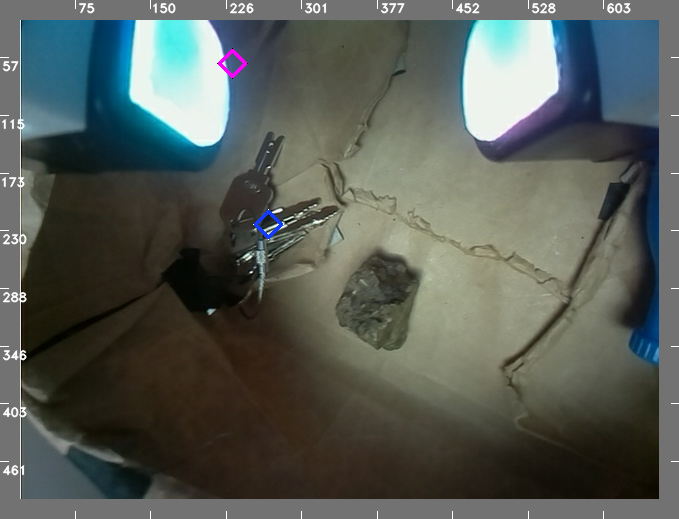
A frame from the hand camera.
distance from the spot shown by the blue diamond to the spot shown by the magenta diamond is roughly 3.3 inches
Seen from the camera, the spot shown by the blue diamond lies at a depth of 6.3 inches.
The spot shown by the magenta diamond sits 6.3 inches from the camera.
